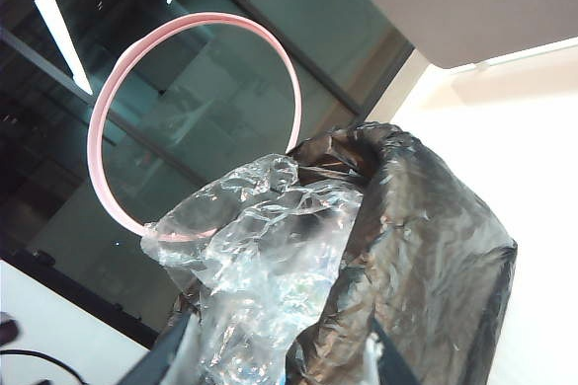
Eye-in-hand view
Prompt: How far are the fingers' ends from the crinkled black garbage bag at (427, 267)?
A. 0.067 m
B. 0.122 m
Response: B. 0.122 m

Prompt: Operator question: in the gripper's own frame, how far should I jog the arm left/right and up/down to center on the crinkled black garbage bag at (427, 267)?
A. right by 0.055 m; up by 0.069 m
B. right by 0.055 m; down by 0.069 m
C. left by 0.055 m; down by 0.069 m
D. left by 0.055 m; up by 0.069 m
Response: B. right by 0.055 m; down by 0.069 m

